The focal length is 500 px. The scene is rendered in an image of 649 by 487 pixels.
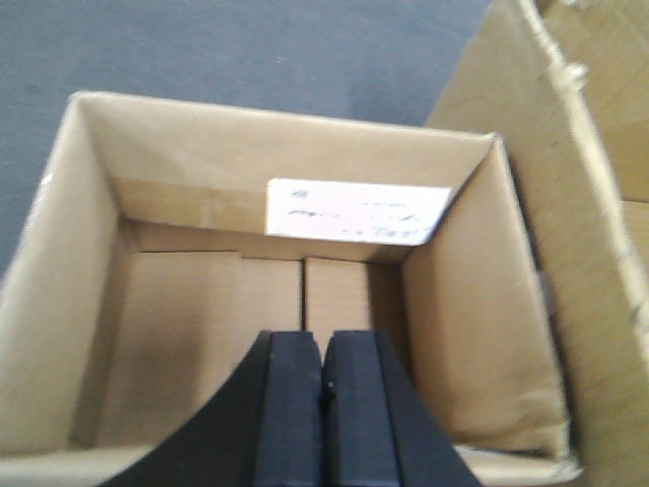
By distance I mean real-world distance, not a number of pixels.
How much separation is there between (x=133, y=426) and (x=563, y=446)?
0.226 m

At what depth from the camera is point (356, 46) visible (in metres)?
0.539

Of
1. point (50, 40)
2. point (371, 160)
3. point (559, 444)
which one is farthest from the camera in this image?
point (50, 40)

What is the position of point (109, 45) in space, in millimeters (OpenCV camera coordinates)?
(-197, -171, 489)

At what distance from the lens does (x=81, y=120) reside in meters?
0.233

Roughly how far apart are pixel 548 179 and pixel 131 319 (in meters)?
0.257

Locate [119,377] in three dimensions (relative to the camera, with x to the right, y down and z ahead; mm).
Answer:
(-118, 95, 306)

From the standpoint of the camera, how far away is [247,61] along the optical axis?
19.75 inches

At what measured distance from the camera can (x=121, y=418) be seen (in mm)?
295

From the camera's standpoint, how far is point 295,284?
1.168 feet

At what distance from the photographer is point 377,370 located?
0.286 feet

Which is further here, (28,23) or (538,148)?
(28,23)

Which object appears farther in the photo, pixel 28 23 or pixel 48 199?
pixel 28 23

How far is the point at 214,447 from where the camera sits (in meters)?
0.068

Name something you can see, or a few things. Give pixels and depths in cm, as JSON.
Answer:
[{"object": "open box", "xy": [61, 275], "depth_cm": 22.2}, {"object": "neighbour", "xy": [598, 245], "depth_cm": 20.5}]

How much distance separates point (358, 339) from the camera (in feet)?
0.313

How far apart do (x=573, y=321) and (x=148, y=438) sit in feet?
0.769

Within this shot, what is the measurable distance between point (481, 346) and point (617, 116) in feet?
0.630
